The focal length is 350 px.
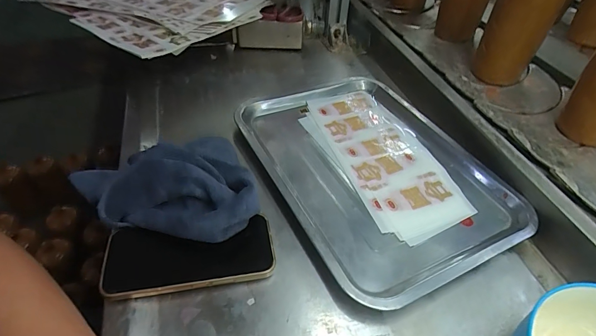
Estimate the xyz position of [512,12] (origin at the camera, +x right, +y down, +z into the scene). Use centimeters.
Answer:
(32.7, -23.7, 53.6)

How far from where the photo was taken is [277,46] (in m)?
0.703

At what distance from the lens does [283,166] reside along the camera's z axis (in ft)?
1.500

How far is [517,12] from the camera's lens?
531 mm

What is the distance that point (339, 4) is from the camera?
75.2 cm

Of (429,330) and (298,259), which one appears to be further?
(298,259)

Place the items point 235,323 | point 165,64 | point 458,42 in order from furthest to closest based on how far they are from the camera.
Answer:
point 458,42 → point 165,64 → point 235,323

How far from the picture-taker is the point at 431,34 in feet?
2.441

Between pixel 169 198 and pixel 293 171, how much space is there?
161 mm

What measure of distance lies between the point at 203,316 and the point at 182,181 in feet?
0.421

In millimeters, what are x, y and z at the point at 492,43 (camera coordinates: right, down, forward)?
(318, -204, 575)

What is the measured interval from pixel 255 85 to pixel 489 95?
1.285 ft

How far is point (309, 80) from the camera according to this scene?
2.142 ft

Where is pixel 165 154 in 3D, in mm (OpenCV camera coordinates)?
(-143, -15, 378)

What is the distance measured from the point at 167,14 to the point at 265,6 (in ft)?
0.664

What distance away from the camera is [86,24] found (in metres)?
0.561

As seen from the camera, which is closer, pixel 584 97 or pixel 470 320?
pixel 470 320

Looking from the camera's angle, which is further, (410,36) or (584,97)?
(410,36)

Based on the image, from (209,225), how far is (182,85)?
380 millimetres

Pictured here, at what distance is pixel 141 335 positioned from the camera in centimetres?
29.8

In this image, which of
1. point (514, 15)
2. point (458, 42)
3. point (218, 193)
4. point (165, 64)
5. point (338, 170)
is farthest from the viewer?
point (458, 42)

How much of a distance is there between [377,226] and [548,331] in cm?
17.8

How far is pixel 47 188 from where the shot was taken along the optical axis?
1.020 m
